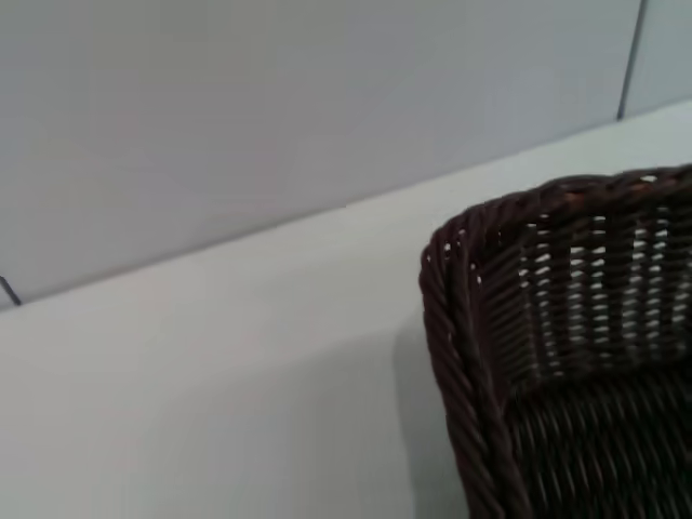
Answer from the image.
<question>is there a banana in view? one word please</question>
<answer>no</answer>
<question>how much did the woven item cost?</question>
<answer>can't tell from a photo</answer>
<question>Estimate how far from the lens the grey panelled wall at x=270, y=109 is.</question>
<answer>roughly 16.1 inches</answer>
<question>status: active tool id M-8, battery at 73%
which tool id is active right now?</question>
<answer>the active tool id is M-8.</answer>
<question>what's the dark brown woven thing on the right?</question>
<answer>it looks like a wicker basket.</answer>
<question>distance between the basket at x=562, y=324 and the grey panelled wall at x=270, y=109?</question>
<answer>roughly 8.4 inches</answer>
